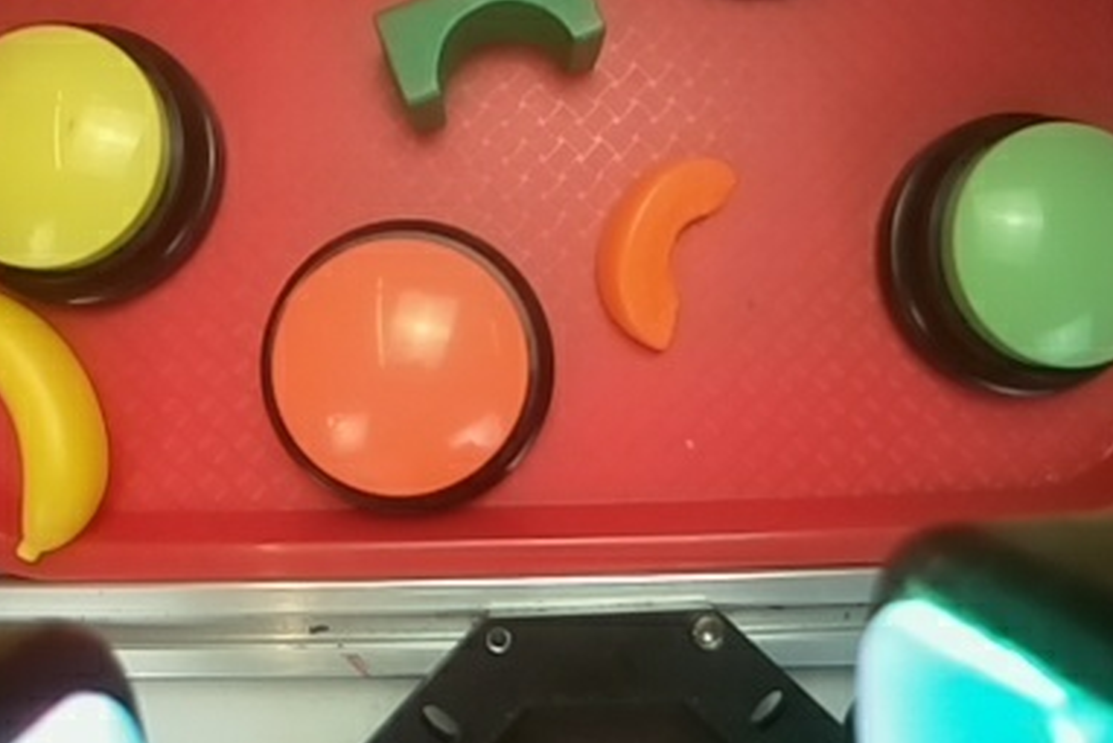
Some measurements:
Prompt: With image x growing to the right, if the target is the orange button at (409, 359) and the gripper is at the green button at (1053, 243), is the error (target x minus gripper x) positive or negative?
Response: negative

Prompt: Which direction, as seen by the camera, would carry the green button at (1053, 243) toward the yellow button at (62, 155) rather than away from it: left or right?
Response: left

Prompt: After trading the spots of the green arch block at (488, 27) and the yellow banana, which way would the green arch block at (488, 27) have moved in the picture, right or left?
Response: left

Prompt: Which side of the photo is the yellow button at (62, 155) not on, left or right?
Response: right

